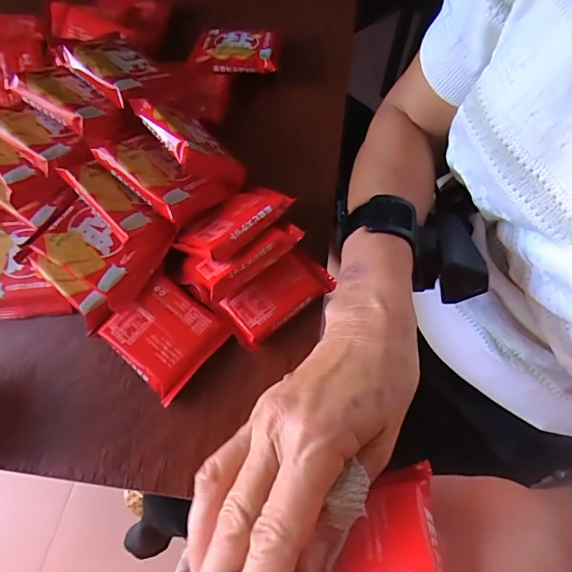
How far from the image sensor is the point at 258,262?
0.33m

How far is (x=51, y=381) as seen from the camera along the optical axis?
13.62 inches

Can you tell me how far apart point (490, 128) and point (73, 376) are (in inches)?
13.64

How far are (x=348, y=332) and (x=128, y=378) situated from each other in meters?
0.20

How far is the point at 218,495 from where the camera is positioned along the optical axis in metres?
0.19

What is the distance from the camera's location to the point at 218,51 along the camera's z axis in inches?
16.51

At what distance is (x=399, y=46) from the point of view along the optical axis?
2.971 ft

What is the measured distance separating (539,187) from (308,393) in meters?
0.17

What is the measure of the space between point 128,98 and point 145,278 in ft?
0.48

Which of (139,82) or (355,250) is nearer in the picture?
(355,250)

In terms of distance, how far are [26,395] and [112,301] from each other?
0.10 metres

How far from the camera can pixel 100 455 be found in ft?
1.06

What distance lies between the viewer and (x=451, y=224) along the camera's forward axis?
319 mm

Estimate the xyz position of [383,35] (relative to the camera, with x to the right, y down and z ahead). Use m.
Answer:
(0.239, -0.613, 1.061)

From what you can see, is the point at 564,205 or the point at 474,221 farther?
the point at 474,221

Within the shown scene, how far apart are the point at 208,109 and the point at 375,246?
0.24 meters

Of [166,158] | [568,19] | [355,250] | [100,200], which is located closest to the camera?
[568,19]

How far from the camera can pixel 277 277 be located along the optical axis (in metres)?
0.36

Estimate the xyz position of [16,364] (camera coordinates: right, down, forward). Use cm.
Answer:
(-21.8, 6.3, 35.0)

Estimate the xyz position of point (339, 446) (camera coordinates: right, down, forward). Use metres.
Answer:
(0.022, 0.067, 0.180)

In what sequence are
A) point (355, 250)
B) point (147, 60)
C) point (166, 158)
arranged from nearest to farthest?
1. point (355, 250)
2. point (166, 158)
3. point (147, 60)

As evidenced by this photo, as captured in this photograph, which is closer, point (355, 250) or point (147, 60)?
point (355, 250)

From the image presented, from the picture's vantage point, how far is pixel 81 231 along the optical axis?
0.34 metres
